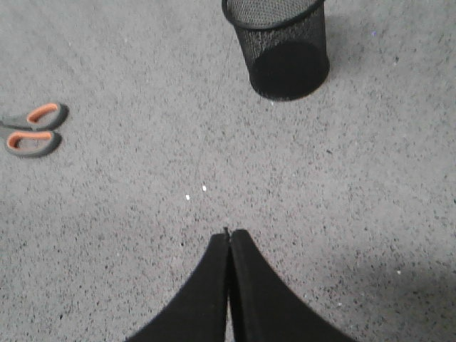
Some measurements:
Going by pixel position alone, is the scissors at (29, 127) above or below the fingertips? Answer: In the image, the scissors at (29, 127) is above the fingertips.
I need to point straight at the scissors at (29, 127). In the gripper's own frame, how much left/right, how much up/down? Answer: You'd move 24.5 cm to the left and 4.1 cm down.
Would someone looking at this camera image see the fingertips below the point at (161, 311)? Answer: No.
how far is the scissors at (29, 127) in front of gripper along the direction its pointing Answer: Around 32.8 cm to go.
